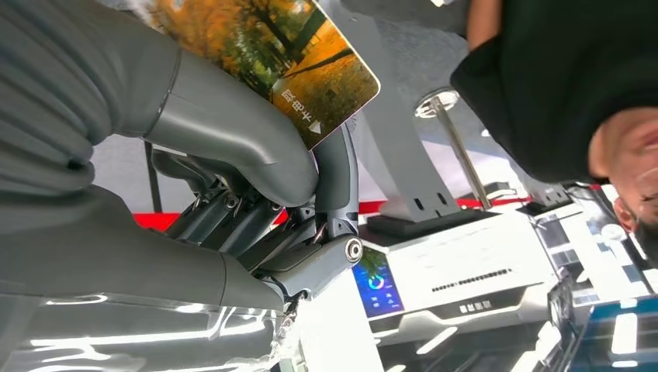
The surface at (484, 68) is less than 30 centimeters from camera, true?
Nope

